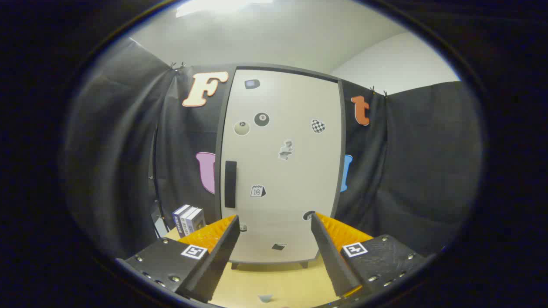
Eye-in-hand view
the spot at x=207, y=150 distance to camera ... 76 cm
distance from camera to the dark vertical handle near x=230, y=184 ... 35 cm
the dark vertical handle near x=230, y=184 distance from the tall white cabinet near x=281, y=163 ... 15 cm
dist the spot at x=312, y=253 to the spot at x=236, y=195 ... 39 cm
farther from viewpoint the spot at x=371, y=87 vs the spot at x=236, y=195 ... the spot at x=371, y=87
